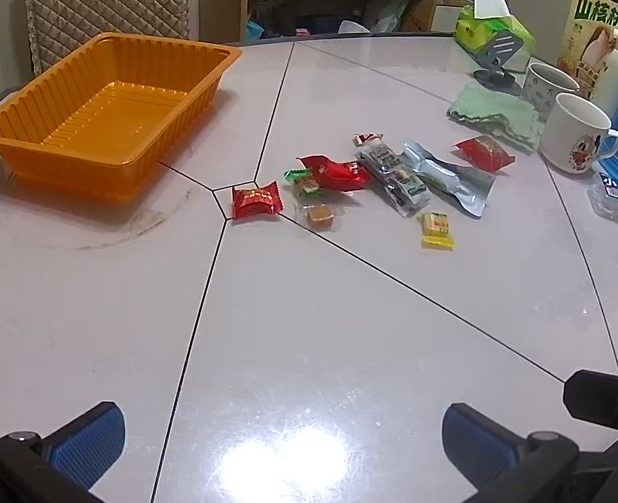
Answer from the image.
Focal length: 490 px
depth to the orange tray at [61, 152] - 389 millimetres
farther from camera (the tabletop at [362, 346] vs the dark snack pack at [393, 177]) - The dark snack pack
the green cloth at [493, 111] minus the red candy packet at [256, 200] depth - 173 millimetres
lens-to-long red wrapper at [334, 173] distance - 462 millimetres
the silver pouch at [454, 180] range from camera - 501 millimetres
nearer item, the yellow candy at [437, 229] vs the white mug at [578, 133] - The yellow candy
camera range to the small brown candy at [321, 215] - 448 millimetres
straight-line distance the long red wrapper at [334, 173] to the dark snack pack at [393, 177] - 62 millimetres
